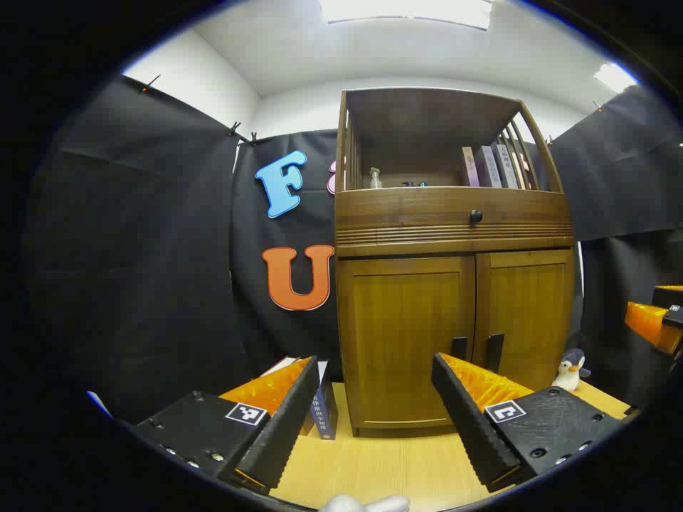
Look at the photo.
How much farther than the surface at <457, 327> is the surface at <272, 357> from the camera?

547 millimeters

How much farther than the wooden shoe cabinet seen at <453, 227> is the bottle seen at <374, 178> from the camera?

351 millimeters

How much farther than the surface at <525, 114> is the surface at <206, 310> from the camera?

382 millimeters

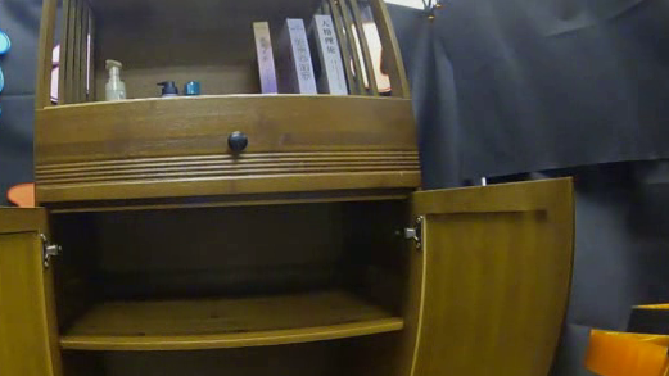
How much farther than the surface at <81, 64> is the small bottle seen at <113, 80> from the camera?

101 millimeters

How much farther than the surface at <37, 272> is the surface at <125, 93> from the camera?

358 millimeters

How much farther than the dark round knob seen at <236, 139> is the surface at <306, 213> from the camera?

417 millimeters

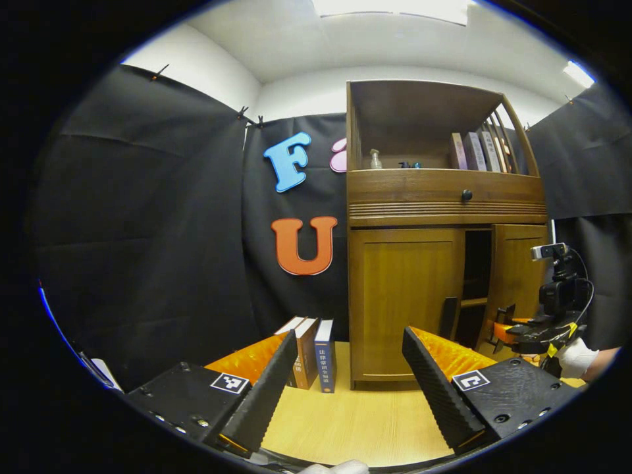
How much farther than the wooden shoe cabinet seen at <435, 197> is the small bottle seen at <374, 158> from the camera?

336 millimeters

